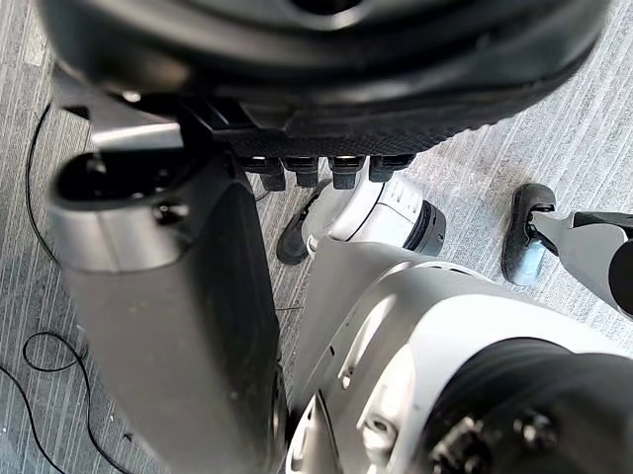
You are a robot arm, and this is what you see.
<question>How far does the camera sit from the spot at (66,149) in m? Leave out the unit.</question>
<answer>0.604</answer>
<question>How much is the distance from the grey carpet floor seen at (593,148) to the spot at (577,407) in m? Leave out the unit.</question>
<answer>0.736</answer>
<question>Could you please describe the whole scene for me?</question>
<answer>The view looks down past large black, grey and white mechanical parts that fill much of the frame. Below them is a grey streaked floor, with thin black cables on the left and a dark, foot-like part attached to a pale limb on the right. A rounded white part with dark trim is also partly visible near the middle.</answer>
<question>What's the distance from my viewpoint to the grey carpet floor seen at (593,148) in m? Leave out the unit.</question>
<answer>0.573</answer>
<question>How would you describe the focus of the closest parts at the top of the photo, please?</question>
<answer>Rather blurry</answer>
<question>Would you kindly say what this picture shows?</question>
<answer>It shows a close-up, downward view of black, grey and white robotic-looking parts above a grey floor with some black cables on it.</answer>
